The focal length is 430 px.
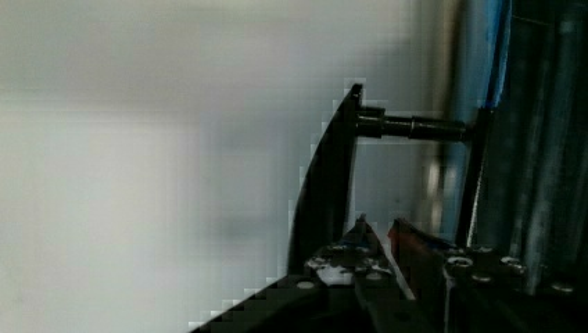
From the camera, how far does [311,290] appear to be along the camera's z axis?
4.10 inches

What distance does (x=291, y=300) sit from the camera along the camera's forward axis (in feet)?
0.324

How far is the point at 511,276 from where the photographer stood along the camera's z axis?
113mm

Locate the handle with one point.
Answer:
[423,128]

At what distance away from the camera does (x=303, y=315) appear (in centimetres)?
9.9
